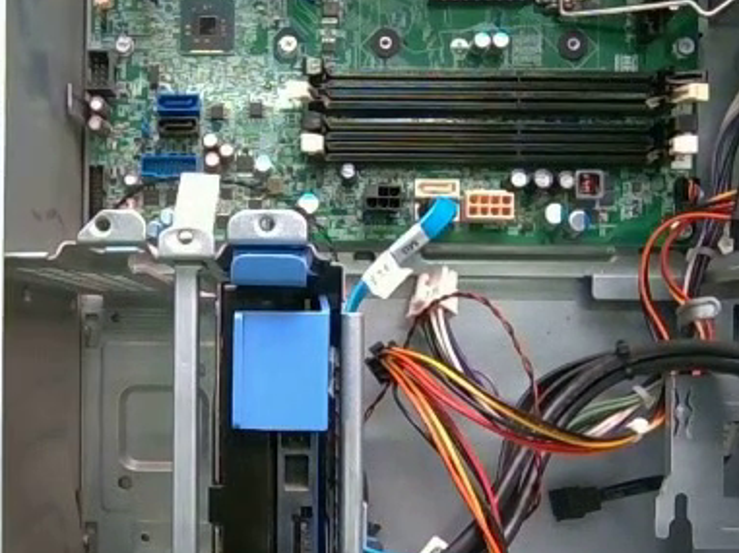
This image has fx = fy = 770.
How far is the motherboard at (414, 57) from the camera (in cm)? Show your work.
Real span ≈ 24.2 cm
Edges: (90, 57), (697, 57)
Apparent span = 697 − 90 = 607 px
Distance = focal length × real span / apparent span = 770 × 24.2 / 607 = 30.7 cm
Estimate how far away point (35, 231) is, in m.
0.262
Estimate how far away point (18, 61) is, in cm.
24.4
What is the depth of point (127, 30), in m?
0.308
